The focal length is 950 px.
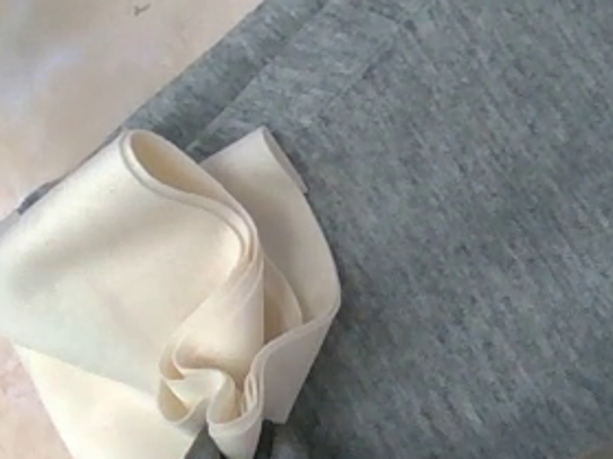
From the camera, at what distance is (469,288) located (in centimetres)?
14.1

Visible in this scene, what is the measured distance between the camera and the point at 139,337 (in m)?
0.150

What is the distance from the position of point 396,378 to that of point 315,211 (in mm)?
29

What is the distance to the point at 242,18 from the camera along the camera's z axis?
162 mm

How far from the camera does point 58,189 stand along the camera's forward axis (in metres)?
0.150

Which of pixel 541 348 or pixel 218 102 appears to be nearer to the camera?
pixel 541 348

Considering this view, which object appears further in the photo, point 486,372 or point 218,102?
point 218,102

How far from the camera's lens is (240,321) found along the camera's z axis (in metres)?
0.143

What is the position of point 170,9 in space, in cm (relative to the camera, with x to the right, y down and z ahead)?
(-2.5, -3.9, 17.4)

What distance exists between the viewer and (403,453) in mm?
141

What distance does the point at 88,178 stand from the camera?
14.7 centimetres

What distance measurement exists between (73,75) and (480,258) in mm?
85

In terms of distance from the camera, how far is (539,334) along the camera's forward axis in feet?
0.445

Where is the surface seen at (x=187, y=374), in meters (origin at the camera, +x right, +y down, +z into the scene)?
(-0.018, 0.022, 0.141)

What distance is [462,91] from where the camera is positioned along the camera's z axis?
146 mm

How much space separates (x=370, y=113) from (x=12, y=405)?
0.283 ft

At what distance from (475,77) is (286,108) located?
0.097 feet

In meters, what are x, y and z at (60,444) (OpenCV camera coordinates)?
(-0.045, 0.040, 0.171)
